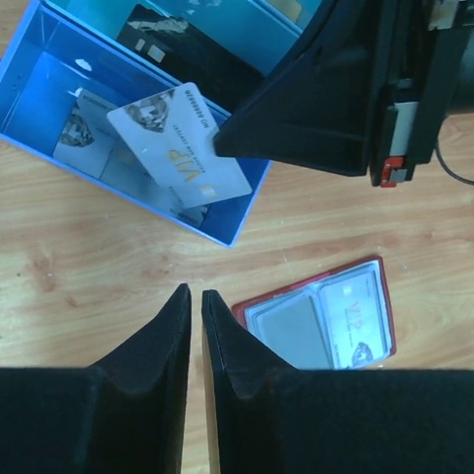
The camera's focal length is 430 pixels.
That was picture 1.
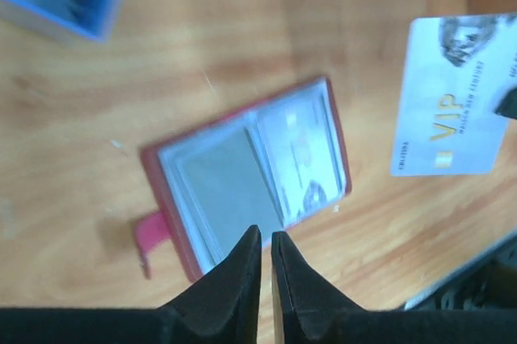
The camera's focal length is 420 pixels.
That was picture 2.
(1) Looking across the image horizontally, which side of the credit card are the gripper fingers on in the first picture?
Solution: Right.
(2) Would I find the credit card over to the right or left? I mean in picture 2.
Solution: Right.
